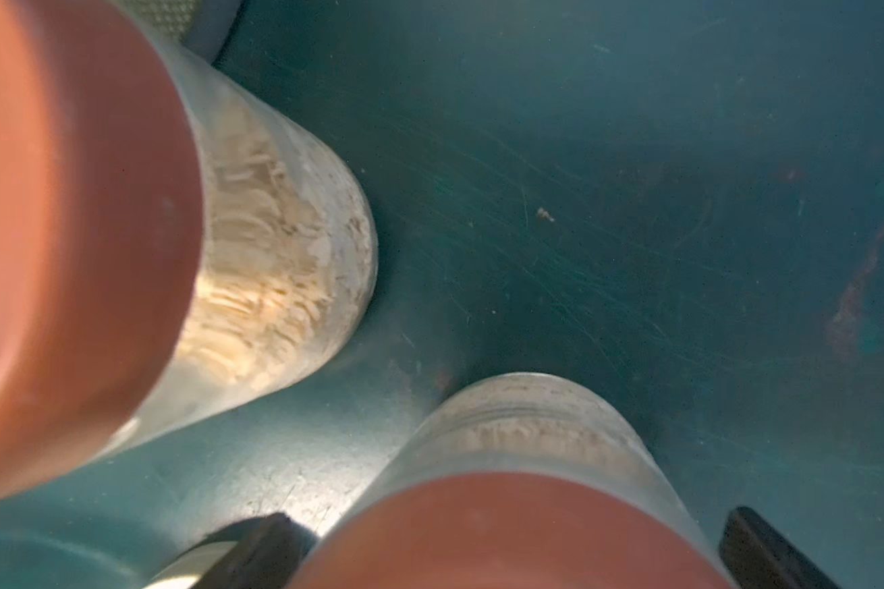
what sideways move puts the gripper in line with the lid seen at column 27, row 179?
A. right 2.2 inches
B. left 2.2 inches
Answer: B
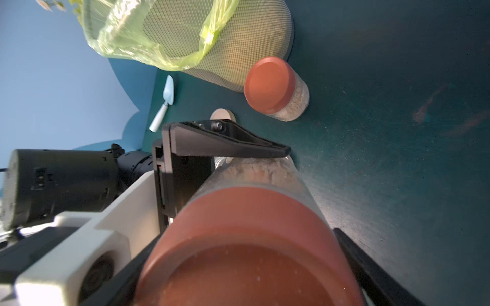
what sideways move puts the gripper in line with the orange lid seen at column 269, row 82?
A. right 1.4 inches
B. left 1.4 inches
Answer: A
